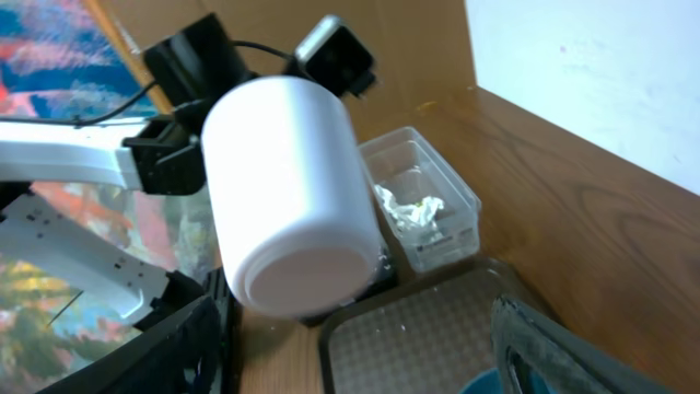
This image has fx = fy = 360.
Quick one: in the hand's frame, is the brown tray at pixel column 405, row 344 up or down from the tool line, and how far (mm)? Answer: Shift 311 millimeters down.
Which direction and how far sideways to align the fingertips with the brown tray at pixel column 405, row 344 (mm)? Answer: About 77 millimeters right, I think.
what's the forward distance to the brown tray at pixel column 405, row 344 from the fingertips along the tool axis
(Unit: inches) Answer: 11.1 inches ahead.
